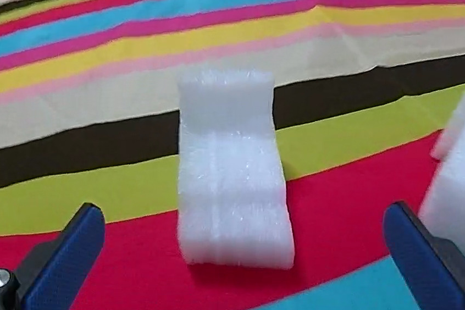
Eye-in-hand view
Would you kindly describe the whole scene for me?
A white, wavy-edged block stands out in the middle of a brightly striped cloth, with more white material partly visible at the right edge. The cloth has stripes in colours such as red, lime green, black, cream, pink, yellow and blue. Two dark blue gripper fingertips reach in from the lower left and lower right.

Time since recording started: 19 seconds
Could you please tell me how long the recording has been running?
19 seconds

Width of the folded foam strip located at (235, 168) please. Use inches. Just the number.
2

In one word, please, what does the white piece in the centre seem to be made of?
Foam

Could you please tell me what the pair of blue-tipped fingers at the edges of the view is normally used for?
Gripping and picking up objects

